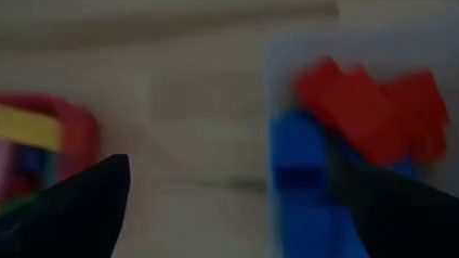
[request] To centre the blue block at pixel column 307, row 234 in the shot, which way should the camera pan, right or left?
[reply] Right
[request] Starting at the middle of the photo, does the path to the red block at pixel column 313, row 82 head away from or towards the right border?
[reply] Towards
[request] Would nudging the red block at pixel column 313, row 82 a little to the right in the camera's view make the gap between the red block at pixel column 313, row 82 and the gripper smaller or larger?
[reply] Larger
[request] If this image were rotated 180 degrees, on which side of the yellow block at pixel column 28, row 128 would the blue block at pixel column 307, row 234 be, left or right?
[reply] Left
[request] Reading the camera's view from left to right, is the gripper reached before the yellow block at pixel column 28, row 128?
[reply] No
